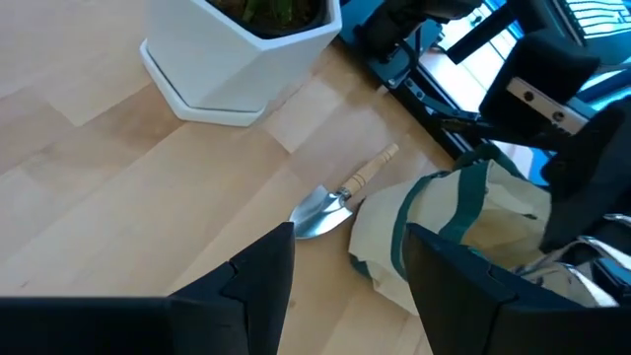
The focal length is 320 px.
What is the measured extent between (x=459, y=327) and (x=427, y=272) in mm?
17

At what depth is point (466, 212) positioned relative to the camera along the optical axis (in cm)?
22.2

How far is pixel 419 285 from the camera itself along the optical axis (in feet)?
0.300

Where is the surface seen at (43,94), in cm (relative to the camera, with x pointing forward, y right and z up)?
(25.1, -21.8, 6.9)

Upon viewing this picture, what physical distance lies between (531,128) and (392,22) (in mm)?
244

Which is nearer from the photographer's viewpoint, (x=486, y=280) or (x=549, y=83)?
(x=486, y=280)

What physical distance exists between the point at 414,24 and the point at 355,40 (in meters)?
0.075

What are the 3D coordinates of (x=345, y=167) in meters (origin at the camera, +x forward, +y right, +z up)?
(0.370, 0.031, 0.016)

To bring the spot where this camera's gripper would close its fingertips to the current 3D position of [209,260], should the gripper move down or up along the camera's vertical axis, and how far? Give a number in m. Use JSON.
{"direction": "down", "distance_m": 0.049}

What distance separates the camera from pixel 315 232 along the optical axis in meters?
0.318

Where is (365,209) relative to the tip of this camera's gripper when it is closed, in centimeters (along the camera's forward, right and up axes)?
(20.3, 3.6, -0.9)

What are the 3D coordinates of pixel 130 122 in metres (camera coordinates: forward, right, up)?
(0.275, -0.163, 0.050)

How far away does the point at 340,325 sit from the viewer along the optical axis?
0.305 meters

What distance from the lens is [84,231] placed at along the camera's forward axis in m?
0.235

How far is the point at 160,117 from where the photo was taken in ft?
0.946

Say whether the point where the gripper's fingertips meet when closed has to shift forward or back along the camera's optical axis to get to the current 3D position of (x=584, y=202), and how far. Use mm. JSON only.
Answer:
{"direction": "forward", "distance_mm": 26}

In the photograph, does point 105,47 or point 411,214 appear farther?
point 105,47

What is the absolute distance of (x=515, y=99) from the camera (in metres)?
0.199

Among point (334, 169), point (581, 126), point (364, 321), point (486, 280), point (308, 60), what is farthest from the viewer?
point (334, 169)

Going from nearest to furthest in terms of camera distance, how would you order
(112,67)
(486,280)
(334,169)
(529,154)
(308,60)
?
(486,280) → (308,60) → (112,67) → (334,169) → (529,154)

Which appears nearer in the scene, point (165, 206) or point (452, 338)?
point (452, 338)

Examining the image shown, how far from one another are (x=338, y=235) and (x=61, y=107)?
0.882 ft

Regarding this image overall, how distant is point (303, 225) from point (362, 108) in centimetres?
18.3

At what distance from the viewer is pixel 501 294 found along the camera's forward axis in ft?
0.198

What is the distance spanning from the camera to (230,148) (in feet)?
1.018

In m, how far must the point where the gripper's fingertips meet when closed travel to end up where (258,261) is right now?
0.043

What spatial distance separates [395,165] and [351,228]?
11.4cm
